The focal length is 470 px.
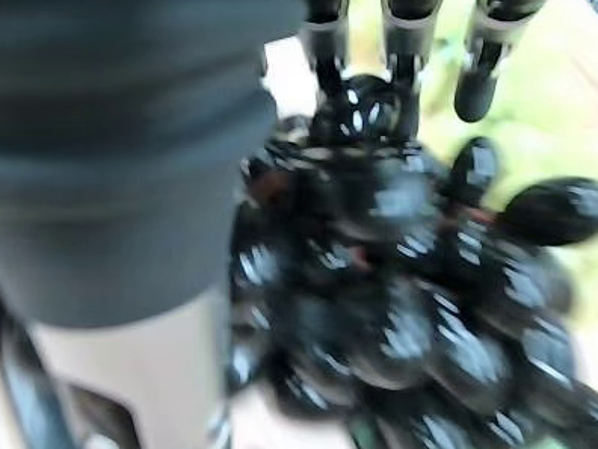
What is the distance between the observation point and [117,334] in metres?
0.07

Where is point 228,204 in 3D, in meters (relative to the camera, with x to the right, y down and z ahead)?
(-0.010, -0.003, 0.069)

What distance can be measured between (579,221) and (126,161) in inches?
5.24

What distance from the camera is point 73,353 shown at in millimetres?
71

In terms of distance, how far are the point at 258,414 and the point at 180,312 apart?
0.14 meters

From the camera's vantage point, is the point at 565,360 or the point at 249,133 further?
the point at 565,360

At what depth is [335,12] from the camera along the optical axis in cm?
14.4

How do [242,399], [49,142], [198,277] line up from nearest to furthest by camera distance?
[49,142]
[198,277]
[242,399]

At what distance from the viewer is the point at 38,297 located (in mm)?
63

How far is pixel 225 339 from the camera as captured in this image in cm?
8.1

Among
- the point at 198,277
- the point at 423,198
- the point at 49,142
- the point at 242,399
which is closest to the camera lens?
the point at 49,142

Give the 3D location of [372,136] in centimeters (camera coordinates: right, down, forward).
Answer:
(2.5, -3.0, 16.3)

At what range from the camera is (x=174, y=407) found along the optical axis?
77 mm

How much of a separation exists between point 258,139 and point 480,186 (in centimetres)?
9.8

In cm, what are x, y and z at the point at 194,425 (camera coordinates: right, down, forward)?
(-1.8, 3.4, 8.1)

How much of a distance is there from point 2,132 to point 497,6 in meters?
0.13

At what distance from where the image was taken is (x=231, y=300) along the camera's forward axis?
0.14 meters

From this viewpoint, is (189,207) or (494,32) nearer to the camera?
(189,207)

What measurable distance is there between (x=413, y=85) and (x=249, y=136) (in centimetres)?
11.9

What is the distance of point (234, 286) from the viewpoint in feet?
0.46

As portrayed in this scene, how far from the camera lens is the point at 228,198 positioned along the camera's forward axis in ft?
0.22
